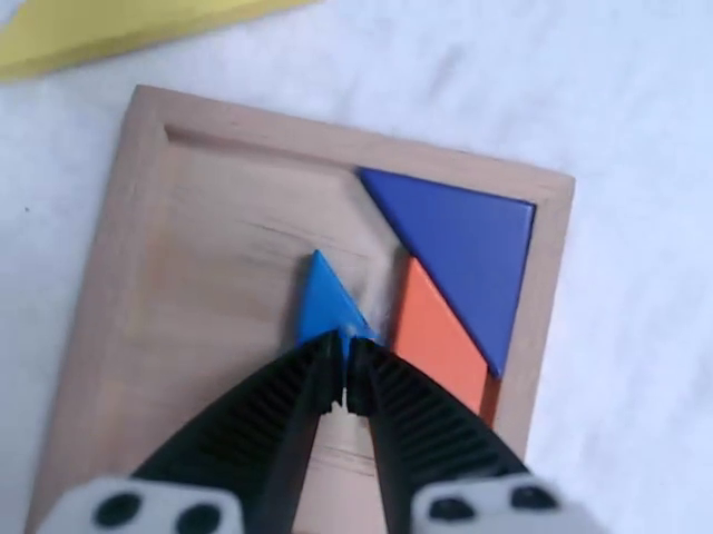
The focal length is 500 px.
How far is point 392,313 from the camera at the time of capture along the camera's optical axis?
0.444 feet

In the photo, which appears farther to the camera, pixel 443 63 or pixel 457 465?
pixel 443 63

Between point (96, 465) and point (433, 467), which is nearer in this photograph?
point (433, 467)

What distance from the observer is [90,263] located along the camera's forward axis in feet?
0.434

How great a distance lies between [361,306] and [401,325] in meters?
0.012

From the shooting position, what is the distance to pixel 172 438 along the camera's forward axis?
8.8 centimetres

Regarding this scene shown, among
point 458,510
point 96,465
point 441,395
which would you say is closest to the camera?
point 458,510

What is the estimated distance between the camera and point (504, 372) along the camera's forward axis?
131 mm

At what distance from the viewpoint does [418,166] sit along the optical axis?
13.2 cm

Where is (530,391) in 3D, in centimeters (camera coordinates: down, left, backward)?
(3.2, -4.2, -13.1)

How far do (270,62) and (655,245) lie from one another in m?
0.118

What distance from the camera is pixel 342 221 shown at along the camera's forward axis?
136 millimetres

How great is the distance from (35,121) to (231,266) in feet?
0.215

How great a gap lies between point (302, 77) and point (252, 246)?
49 millimetres

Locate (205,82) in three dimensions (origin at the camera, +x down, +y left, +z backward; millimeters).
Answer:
(-51, 45, -138)

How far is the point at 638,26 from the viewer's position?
0.144m

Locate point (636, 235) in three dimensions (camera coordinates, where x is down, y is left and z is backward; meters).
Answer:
(-0.009, -0.074, -0.140)

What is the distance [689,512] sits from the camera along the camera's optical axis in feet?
0.448

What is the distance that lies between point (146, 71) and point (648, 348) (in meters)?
0.157

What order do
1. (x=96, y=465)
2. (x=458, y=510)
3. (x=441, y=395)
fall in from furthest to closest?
1. (x=96, y=465)
2. (x=441, y=395)
3. (x=458, y=510)

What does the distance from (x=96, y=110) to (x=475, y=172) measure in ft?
0.338

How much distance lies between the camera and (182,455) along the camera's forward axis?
84 mm

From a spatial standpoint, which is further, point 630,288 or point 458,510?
point 630,288
